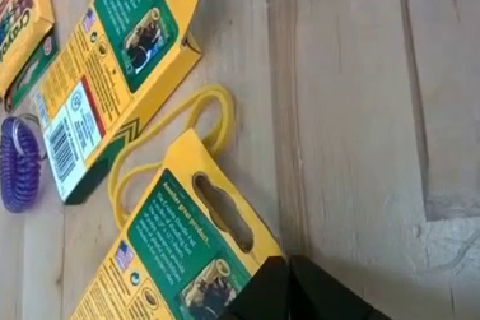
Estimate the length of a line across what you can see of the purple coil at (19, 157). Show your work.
Real size ≈ 4.9 cm
Edges: (19, 119), (19, 212)
Size in pixels = 212 - 119 = 93 px
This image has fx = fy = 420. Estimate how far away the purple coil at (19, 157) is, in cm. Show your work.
Depth = focal length * real size / size in pixels = 420 * 4.9 / 93 = 22.1 cm
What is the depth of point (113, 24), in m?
0.18
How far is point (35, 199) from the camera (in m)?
0.23
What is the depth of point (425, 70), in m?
0.10
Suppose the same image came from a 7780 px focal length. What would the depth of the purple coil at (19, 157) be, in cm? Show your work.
Depth = focal length * real size / size in pixels = 7780 * 4.9 / 93 = 409.9 cm
